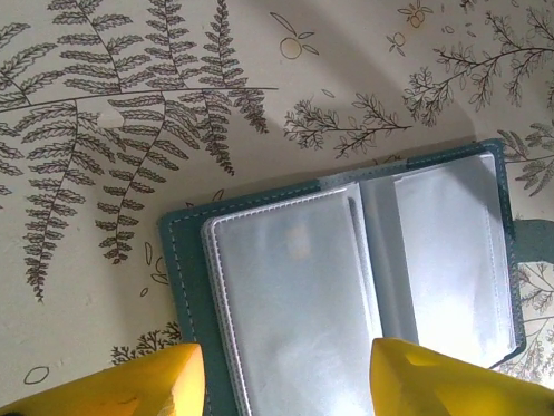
Operator: What's the spatial distance between the point at <342, 263> and the point at <12, 23>? [inches]
Robot: 4.9
Operator: depth from camera for the point at <288, 383>
[inches]
Robot: 5.7
Operator: how far is it the point at <288, 383> to the point at <421, 103>
[inches]
Robot: 4.9
Operator: depth from camera for the point at <317, 107>
[inches]
Robot: 6.3
